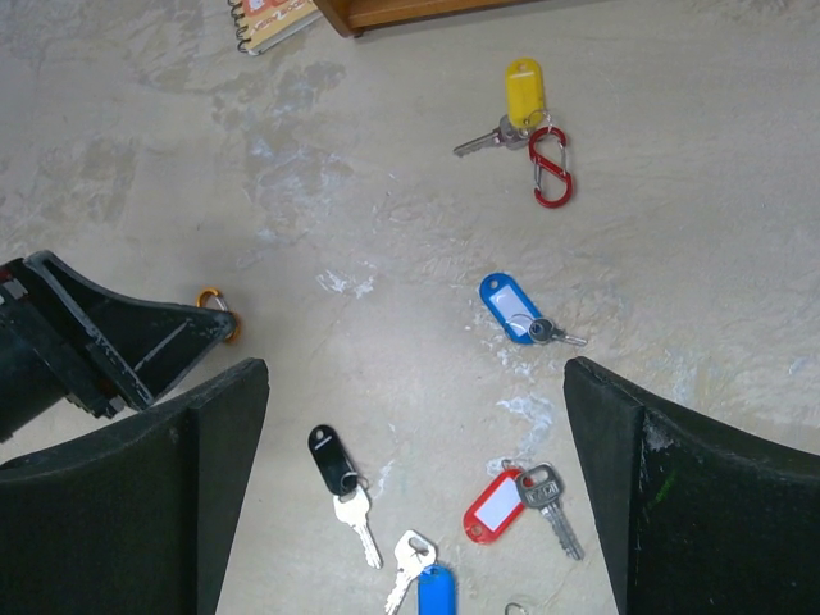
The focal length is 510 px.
Using the camera's axis convention (x right, y up, z forward), give the vector in millimetres that goes from the gripper's fingertips to the red clip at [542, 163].
(77, 107, 155)
